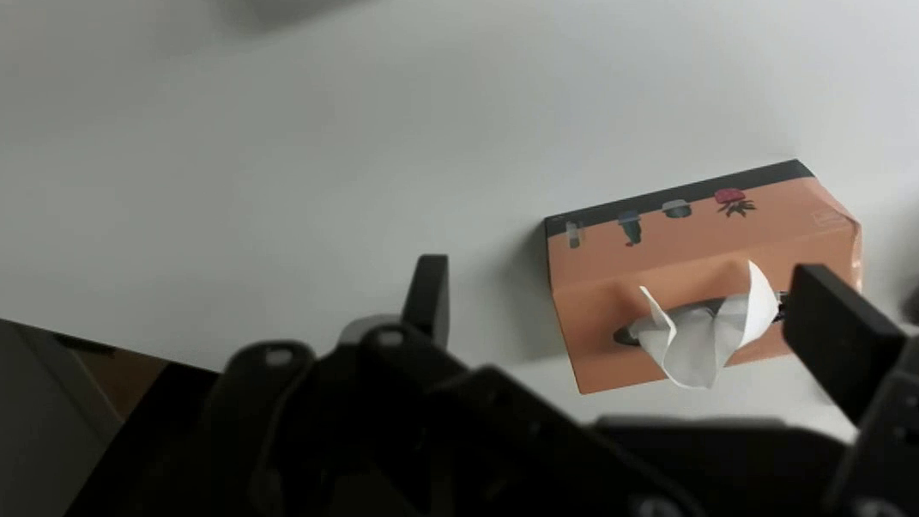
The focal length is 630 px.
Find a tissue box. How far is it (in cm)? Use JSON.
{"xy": [667, 264], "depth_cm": 48.8}
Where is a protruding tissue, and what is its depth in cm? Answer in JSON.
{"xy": [695, 351], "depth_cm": 44.4}
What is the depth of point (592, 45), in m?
0.532
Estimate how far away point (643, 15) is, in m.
0.519
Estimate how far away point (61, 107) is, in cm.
57.3
